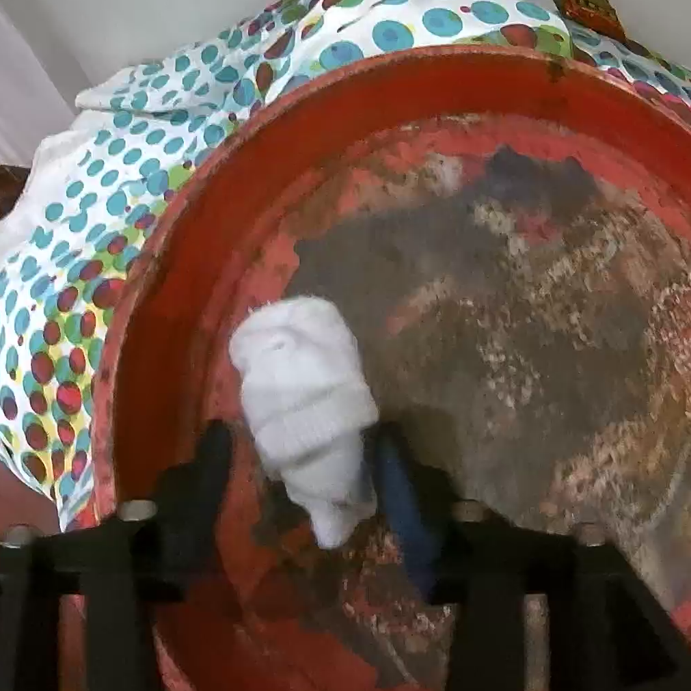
- Could you tell me the width of the rolled white sock at (303, 387)? Use centimetres. No need to be exact.
= 3
- How far is the worn red round tray at (146, 284) from me, looking through this camera? Use centimetres. No need to be exact.
= 13
